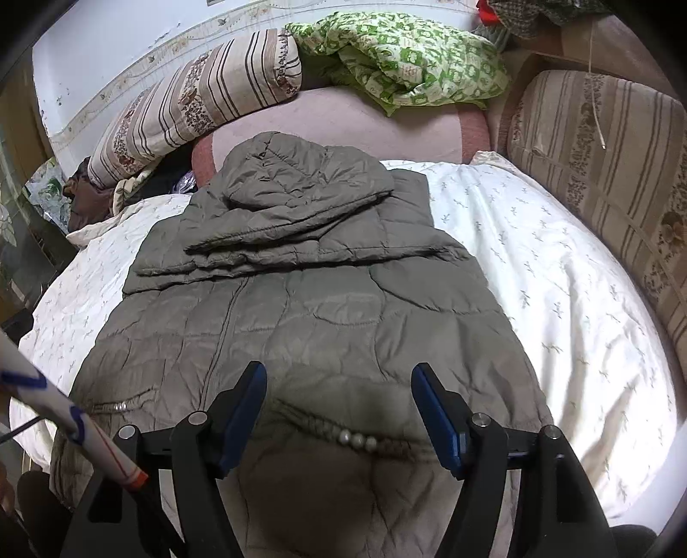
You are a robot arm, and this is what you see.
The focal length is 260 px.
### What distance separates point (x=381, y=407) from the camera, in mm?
Roughly 169 millimetres from the viewpoint.

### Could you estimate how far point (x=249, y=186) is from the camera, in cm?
Around 28.9 centimetres.

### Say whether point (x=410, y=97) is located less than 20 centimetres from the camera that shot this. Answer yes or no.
No.

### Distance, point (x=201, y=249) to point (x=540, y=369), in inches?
Somewhere around 15.3 inches.

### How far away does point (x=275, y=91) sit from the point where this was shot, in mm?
484 millimetres, roughly.

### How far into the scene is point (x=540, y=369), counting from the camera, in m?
0.184 metres or so.

